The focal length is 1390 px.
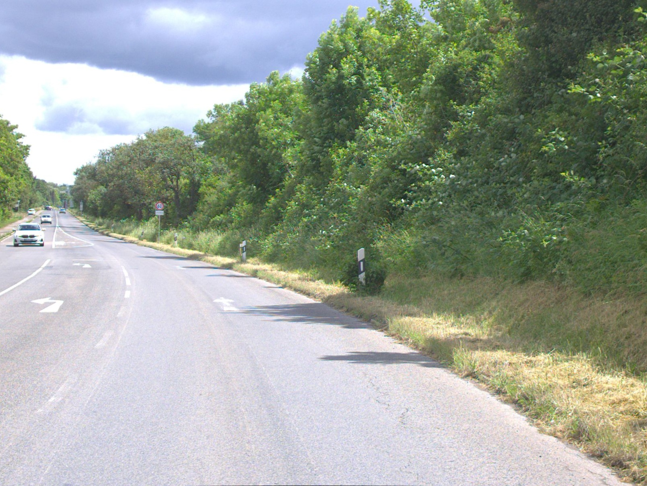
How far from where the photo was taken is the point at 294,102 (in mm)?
64736

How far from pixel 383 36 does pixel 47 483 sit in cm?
3685

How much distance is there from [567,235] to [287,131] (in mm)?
46405

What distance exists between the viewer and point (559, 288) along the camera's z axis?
18.4 meters

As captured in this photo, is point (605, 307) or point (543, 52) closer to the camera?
point (605, 307)

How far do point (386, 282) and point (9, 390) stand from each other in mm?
13872

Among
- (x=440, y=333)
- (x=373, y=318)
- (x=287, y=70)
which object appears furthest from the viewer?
(x=287, y=70)

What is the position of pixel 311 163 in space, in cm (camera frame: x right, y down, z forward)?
(-45, -307, 5354)

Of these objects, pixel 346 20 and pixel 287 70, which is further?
pixel 287 70

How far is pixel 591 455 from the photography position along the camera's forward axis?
9178 millimetres

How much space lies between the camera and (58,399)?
11733 mm

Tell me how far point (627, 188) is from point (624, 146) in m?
1.54

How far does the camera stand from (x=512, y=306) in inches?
737

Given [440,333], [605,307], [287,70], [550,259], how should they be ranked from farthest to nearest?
[287,70], [550,259], [440,333], [605,307]

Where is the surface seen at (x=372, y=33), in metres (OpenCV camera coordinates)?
(1.88, -7.93, 53.00)

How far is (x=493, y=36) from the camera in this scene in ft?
109

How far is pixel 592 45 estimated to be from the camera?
22.9 metres

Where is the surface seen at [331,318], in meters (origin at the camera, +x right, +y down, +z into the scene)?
(0.13, 1.16, 21.43)

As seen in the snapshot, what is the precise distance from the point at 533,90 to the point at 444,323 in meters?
8.11

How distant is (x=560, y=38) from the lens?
24.2 metres

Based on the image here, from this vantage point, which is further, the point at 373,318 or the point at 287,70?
the point at 287,70

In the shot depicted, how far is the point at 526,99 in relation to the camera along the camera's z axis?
2557cm

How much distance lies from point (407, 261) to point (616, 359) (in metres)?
16.4
